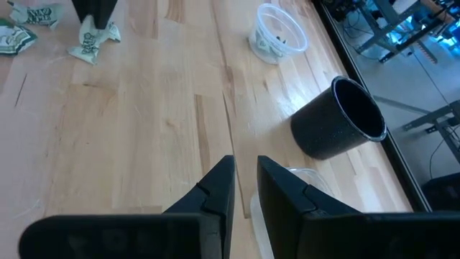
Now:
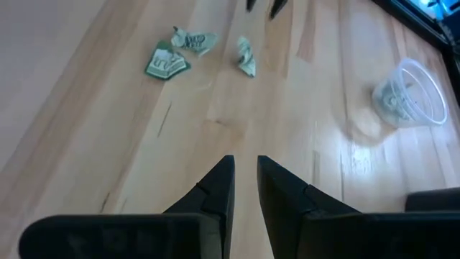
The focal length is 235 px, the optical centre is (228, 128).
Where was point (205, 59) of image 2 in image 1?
[58, 31]
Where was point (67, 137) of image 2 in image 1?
out of view
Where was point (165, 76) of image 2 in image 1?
[12, 51]
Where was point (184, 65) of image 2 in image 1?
[28, 36]
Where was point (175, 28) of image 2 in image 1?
[11, 3]
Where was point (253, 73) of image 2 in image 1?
[118, 37]
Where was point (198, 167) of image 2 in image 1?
[69, 126]
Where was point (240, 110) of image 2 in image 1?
[109, 71]
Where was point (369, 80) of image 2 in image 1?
[245, 30]
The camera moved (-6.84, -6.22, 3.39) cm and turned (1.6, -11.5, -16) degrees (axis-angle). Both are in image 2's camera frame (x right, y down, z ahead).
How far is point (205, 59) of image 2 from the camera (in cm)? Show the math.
Match in image 1: (58, 31)
Lens distortion: small
Without the rotation = (58, 31) rotated by (-1.6, 11.5, 16) degrees = (150, 16)
Parallax in x = 150 − 205 = -55 px
Pixels from centre = 150 − 228 = -78 px
Depth = (focal length × move right − pixels from centre × move ahead) ÷ parallax = (235 × (-6.84) − (-78) × 3.39) ÷ (-55) = (-1607.4 − (-264.42)) ÷ (-55) = -1342.98 ÷ (-55) = 24.4 cm
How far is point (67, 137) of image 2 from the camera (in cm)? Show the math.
Match in image 1: out of view, so can't triangulate
Depth ≈ 16.5 cm
